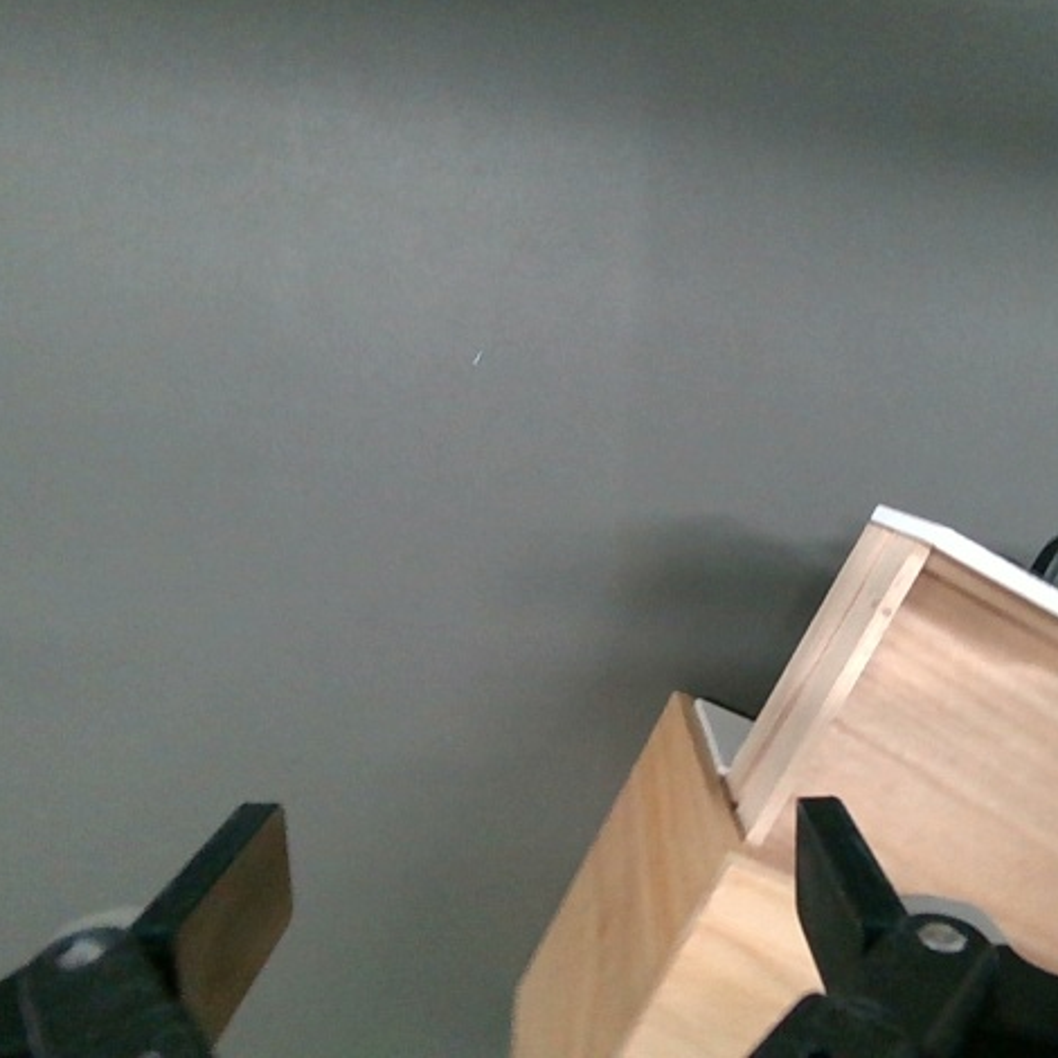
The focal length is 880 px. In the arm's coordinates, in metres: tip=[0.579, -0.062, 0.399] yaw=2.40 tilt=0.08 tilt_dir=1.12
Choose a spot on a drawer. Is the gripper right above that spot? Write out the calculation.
Drawer: at (1043, 743)
Going straight down, the gripper lands at: (571, 520)
Gap right in the image ≈ 0.259 m
Gap up in the image ≈ -0.113 m
Image right, in the arm's axes = (cos(yaw), sin(yaw)) = (cos(2.40), sin(2.40)) = (-0.737, 0.675)
Image up, in the arm's axes = (-sin(yaw), cos(yaw)) = (-0.675, -0.737)
Move = gap right · image right + gap up · image up = 0.259 · (-0.737, 0.675) + (-0.113) · (-0.675, -0.737) = (-0.115, 0.258) m
Target = tip + move = (0.579, -0.062) + (-0.115, 0.258) = (0.464, 0.196) m
Length of the move = √((-0.115)² + 0.258²) = 0.282 m
Lined up (within 0.02 m)? 0.282 ≥ 0.02, so no
